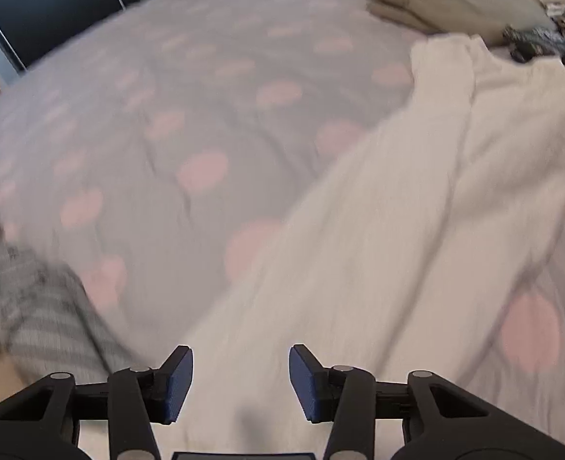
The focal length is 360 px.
Operator: which is nearer, pixel (281, 23) or pixel (474, 81)
Robot: Pixel (474, 81).
Operator: what depth is pixel (293, 413) at
(Unit: inches) Roughly is fine. Write numbers in words.
Robot: Ten inches.
Operator: closer to camera: pixel (23, 202) or pixel (147, 24)?
Robot: Pixel (23, 202).
Operator: How much is the distance from pixel (474, 81) to pixel (23, 202) in inches? Roughly is fine. Write numbers in words.
Robot: Thirty inches.
Operator: More than 65 inches between the camera and pixel (164, 50)?
Robot: Nope.
